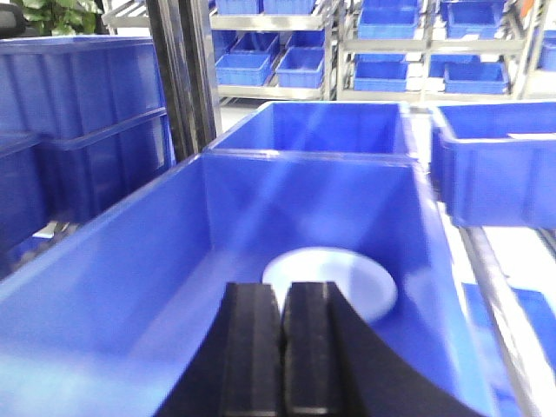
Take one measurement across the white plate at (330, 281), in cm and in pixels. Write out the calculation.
Real span ≈ 18.6 cm
Endpoints: (264, 273), (396, 290)
Apparent span = √((396 − 264)² + (290 − 273)²) = 133 px
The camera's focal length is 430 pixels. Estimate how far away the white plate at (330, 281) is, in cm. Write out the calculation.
Distance = focal length × real span / apparent span = 430 × 18.6 / 133 = 60.1 cm
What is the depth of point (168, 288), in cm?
57.9
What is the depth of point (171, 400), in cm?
7.2
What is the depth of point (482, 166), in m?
0.755
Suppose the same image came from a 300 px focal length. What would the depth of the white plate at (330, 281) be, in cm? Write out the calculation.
Distance = focal length × real span / apparent span = 300 × 18.6 / 133 = 42.0 cm
